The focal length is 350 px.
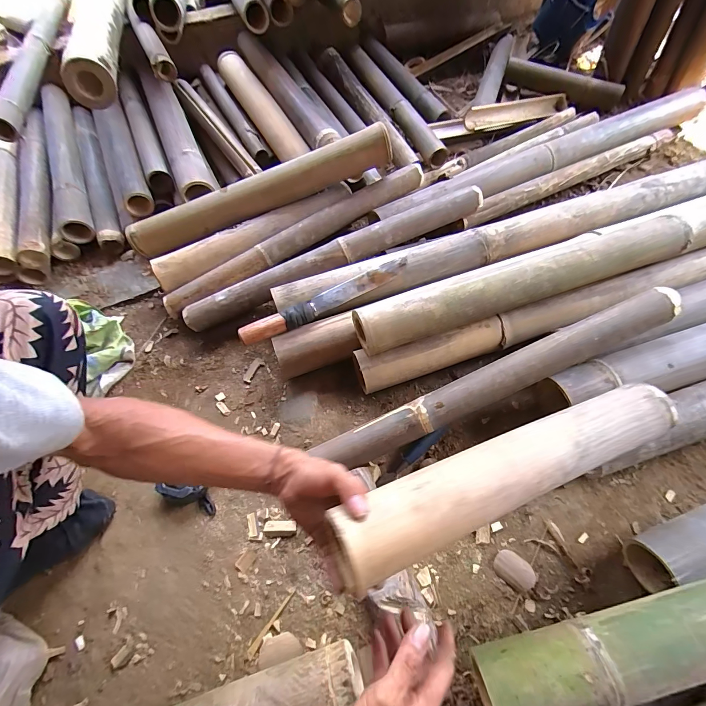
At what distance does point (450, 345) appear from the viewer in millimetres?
615

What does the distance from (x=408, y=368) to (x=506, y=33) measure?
4.460 ft

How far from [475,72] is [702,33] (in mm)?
594

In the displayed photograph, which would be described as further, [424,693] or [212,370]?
[212,370]

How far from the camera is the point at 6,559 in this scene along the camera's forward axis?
387 millimetres

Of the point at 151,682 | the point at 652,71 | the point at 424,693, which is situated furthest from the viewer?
the point at 652,71

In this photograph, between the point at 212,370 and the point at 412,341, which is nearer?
the point at 412,341

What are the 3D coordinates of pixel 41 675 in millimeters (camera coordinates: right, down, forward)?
(-424, 439, 472)

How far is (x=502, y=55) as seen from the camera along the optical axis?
1.12 m

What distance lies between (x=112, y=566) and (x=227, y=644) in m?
0.21

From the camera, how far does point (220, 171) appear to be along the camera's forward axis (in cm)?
96.4

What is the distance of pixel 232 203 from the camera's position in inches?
29.90

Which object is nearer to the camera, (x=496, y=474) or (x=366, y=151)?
(x=496, y=474)

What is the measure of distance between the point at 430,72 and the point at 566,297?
1.03 metres

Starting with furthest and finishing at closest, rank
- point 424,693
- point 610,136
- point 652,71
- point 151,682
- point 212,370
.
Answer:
point 652,71 > point 610,136 > point 212,370 > point 151,682 > point 424,693

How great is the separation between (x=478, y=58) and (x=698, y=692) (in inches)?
62.72

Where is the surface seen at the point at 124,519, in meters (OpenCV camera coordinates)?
(-0.374, 0.272, 0.566)

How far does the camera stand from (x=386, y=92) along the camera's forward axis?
0.97 m

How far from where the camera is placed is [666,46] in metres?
1.01

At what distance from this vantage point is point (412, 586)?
1.535ft

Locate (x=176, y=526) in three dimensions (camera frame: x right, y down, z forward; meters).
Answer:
(-0.283, 0.278, 0.555)

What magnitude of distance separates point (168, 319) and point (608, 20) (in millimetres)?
1602

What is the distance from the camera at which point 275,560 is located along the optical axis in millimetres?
533
